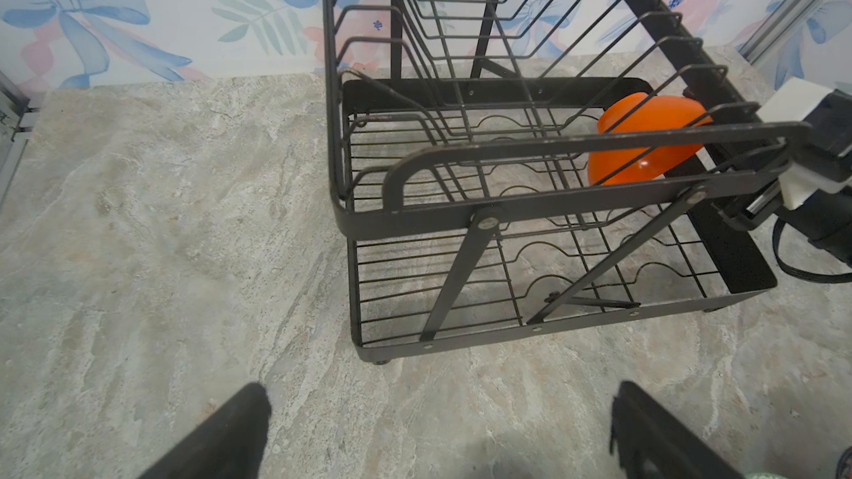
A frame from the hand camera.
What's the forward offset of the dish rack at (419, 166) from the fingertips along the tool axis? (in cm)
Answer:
About 4.5 cm.
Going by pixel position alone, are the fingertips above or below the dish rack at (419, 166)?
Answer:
Below.
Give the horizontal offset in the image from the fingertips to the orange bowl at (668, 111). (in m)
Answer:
Right by 0.185 m.
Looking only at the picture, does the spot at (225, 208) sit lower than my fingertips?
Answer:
No.
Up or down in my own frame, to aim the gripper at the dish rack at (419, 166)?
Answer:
Up.
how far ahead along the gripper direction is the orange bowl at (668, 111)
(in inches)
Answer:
About 8.5 in.
